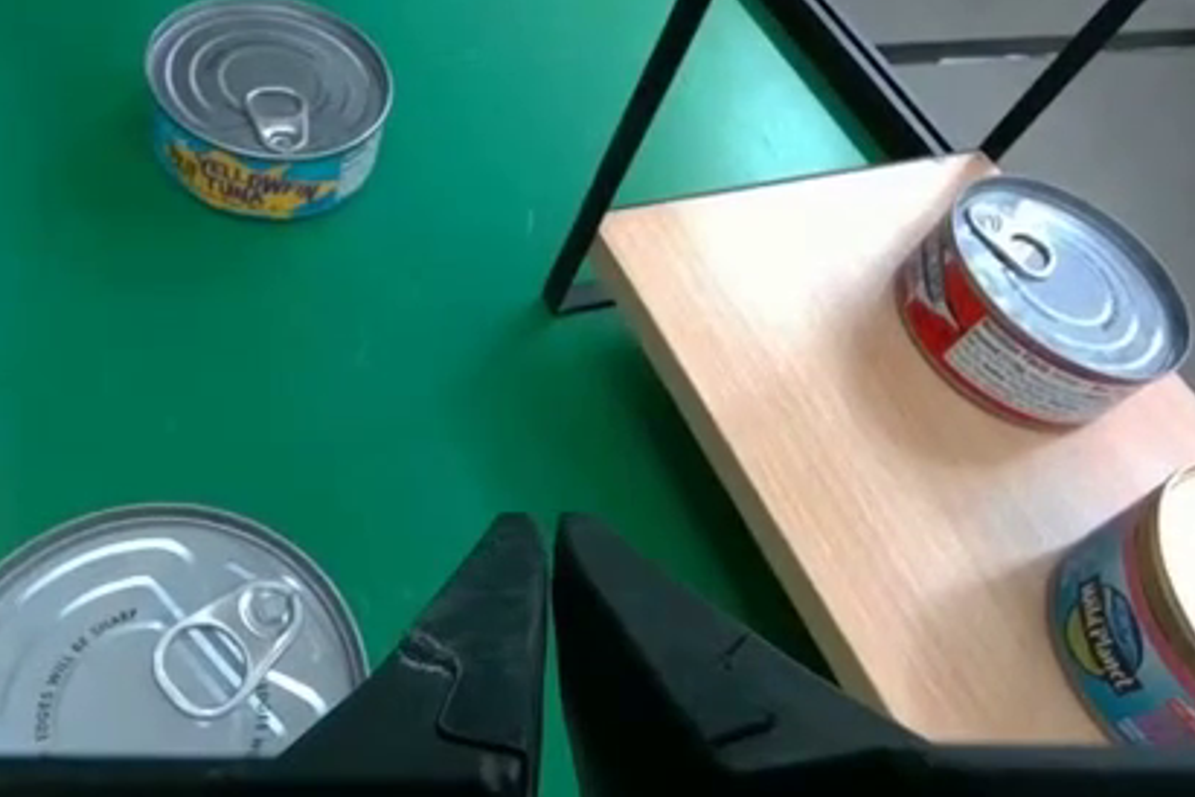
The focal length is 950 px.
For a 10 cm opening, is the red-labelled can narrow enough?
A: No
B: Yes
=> B
